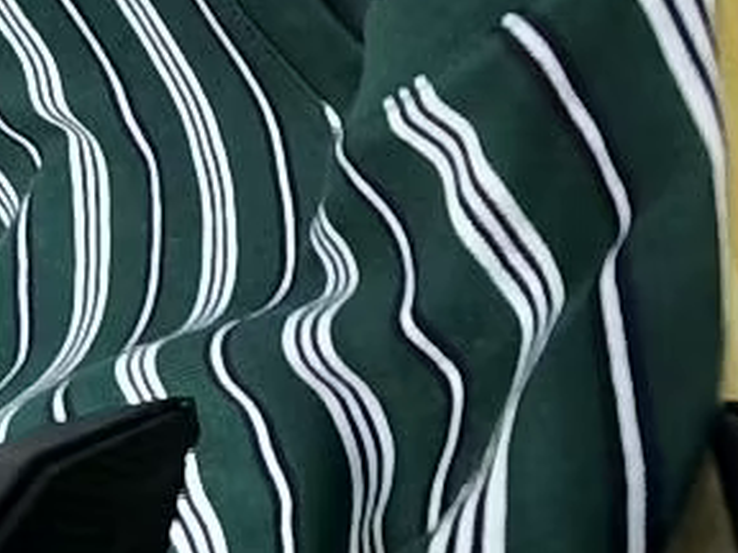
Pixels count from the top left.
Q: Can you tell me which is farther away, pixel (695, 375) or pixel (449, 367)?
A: Pixel (449, 367)
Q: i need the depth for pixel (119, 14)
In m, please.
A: 0.222 m
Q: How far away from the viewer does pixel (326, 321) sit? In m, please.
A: 0.150 m
